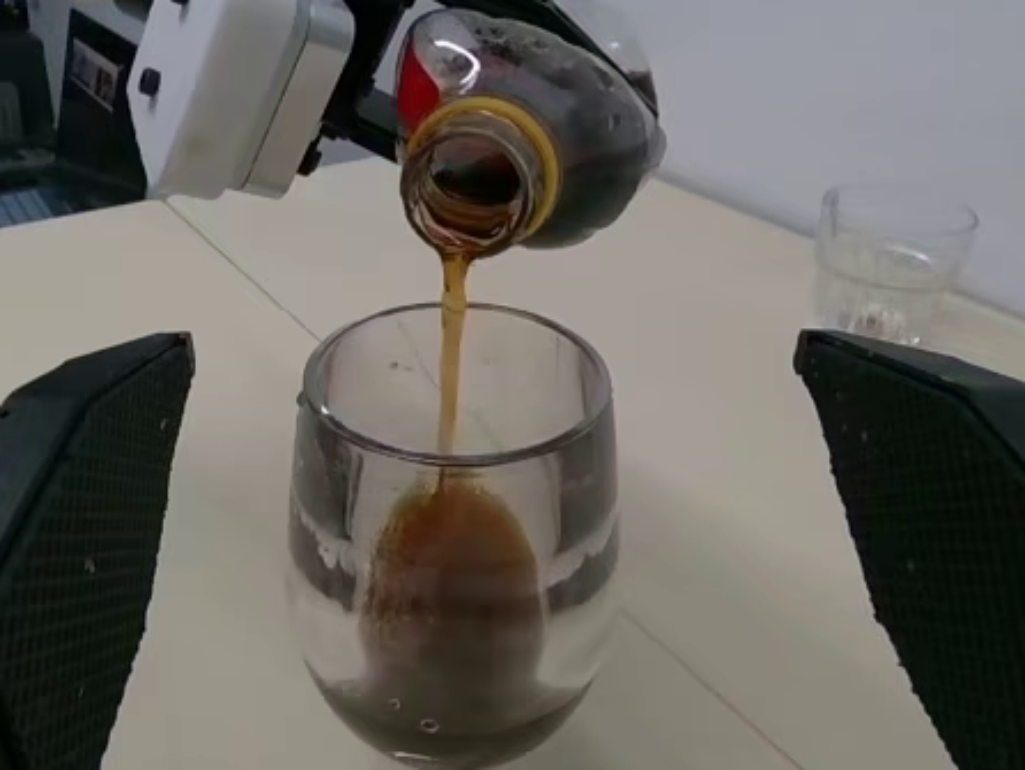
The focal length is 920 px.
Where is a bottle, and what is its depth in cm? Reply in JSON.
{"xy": [532, 141], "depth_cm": 16.2}
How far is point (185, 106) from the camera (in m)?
0.177
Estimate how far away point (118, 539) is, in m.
0.079
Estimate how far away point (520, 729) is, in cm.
20.4
